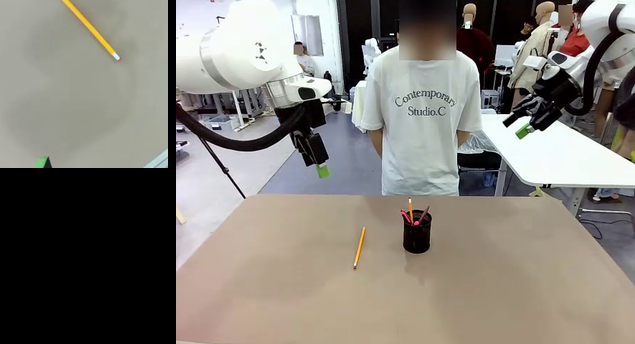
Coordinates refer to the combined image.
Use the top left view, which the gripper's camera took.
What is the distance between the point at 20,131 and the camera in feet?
1.40

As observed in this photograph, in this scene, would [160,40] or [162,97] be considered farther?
[162,97]

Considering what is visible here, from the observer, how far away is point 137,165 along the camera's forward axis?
0.45 metres

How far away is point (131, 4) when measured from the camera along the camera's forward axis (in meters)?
0.35

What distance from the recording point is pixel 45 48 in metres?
0.38

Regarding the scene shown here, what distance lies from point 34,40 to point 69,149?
22.0 centimetres

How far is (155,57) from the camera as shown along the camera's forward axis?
1.247ft

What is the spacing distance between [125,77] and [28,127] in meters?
0.21

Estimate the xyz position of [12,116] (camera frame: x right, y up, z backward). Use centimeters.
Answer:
(-13.8, -6.0, -41.7)

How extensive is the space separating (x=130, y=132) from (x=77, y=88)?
13.6cm

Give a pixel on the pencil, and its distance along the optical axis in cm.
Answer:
(82, 18), 35.5 cm

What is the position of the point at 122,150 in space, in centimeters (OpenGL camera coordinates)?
(7.6, -13.6, -43.9)

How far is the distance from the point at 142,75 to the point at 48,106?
0.586 feet

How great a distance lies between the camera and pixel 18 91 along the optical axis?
401mm

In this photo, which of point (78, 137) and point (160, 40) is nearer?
point (160, 40)

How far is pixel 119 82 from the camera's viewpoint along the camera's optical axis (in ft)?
1.29

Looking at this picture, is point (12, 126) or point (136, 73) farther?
point (12, 126)

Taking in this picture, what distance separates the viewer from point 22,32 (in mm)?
369
